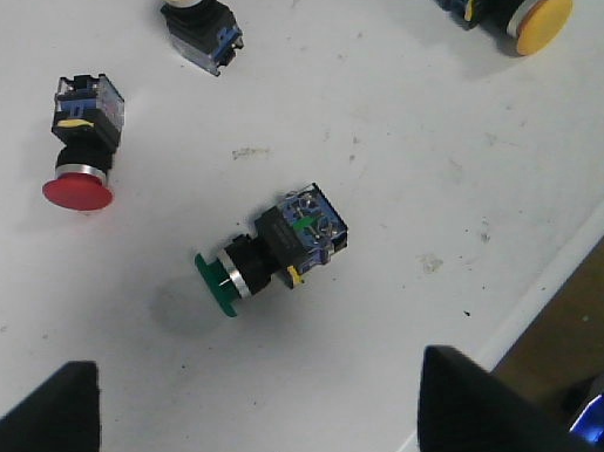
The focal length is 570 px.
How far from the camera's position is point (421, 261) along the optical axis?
31.2cm

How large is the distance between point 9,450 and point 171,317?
248 mm

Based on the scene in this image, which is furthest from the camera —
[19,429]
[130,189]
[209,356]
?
[130,189]

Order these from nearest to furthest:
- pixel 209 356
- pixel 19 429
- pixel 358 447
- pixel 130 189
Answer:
pixel 19 429, pixel 358 447, pixel 209 356, pixel 130 189

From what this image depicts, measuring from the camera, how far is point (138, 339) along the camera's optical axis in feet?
1.04

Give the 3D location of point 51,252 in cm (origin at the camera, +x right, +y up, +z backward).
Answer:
(-15.0, -1.6, -34.1)

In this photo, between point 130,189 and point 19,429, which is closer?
point 19,429

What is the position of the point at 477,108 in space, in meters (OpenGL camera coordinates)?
(0.102, 0.068, -0.337)

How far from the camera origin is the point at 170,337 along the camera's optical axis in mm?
316

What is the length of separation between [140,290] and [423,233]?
0.532ft

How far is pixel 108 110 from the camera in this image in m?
0.34

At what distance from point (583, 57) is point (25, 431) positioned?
0.35 metres

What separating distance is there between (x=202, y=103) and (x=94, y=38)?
0.328 ft

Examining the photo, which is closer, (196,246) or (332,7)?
(196,246)

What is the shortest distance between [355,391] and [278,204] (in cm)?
10.3

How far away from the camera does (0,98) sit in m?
0.38

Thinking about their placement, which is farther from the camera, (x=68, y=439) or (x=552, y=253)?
(x=552, y=253)

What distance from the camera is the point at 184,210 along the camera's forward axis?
33.9 cm

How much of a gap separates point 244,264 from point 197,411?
8.2 centimetres

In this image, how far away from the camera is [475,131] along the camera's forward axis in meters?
0.33

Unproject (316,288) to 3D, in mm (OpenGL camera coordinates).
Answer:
(8, -34, -314)

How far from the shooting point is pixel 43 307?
1.083ft

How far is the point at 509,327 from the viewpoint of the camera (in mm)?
298
